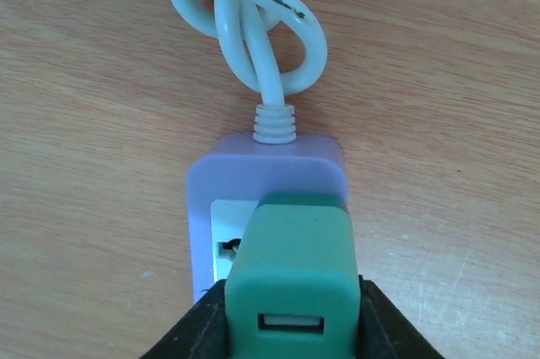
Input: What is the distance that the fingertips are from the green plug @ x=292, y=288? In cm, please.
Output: 2.3
